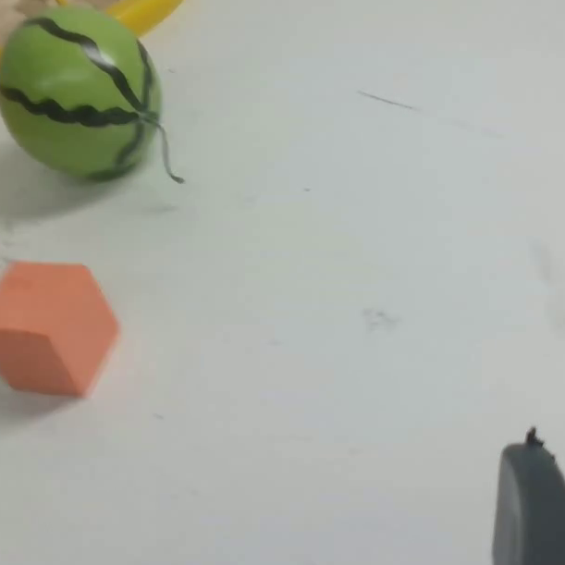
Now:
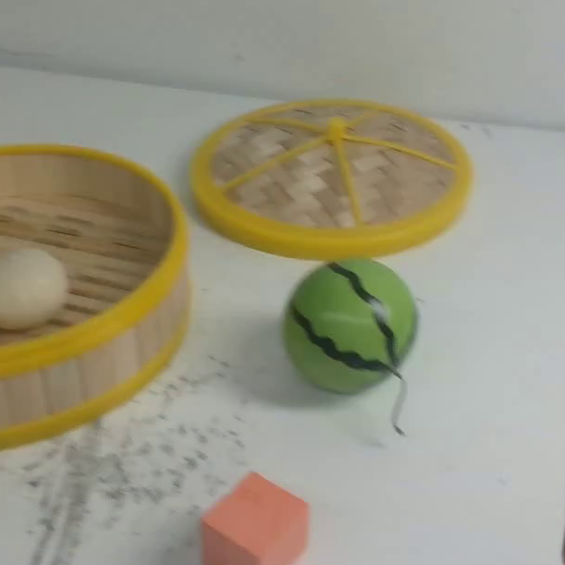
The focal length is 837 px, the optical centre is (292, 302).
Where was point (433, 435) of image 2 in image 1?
[218, 174]
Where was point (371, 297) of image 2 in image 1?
[79, 37]
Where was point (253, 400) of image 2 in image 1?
[18, 221]
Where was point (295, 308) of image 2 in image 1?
[4, 87]
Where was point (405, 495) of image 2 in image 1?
[206, 236]
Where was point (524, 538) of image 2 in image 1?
[337, 221]
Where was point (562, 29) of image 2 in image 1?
out of view
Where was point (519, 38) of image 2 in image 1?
out of view
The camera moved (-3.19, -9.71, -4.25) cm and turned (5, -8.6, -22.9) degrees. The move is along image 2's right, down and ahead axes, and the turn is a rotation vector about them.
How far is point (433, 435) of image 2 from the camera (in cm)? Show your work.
Match in image 1: (218, 174)
Lens distortion: small
With the camera's turn undone = (218, 174) rotated by (-5, 8.6, 22.9) degrees = (382, 252)
Parallax in y = 252 - 435 = -183 px
Pixels from centre = 252 - 302 = -50 px
Depth = (focal length × move down - pixels from centre × move ahead) / parallax = (837 × (-9.71) - (-50) × (-4.25)) / (-183) = (-8127.27 - 212.5) / (-183) = -8339.77 / (-183) = 45.6 cm
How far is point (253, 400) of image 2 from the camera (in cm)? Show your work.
Match in image 1: (18, 221)
Lens distortion: small
With the camera's turn undone = (18, 221) rotated by (-5, 8.6, 22.9) degrees = (186, 222)
Parallax in y = 222 - 400 = -178 px
Pixels from centre = 222 - 302 = -80 px
Depth = (focal length × move down - pixels from centre × move ahead) / parallax = (837 × (-9.71) - (-80) × (-4.25)) / (-178) = (-8127.27 - 340) / (-178) = -8467.27 / (-178) = 47.6 cm
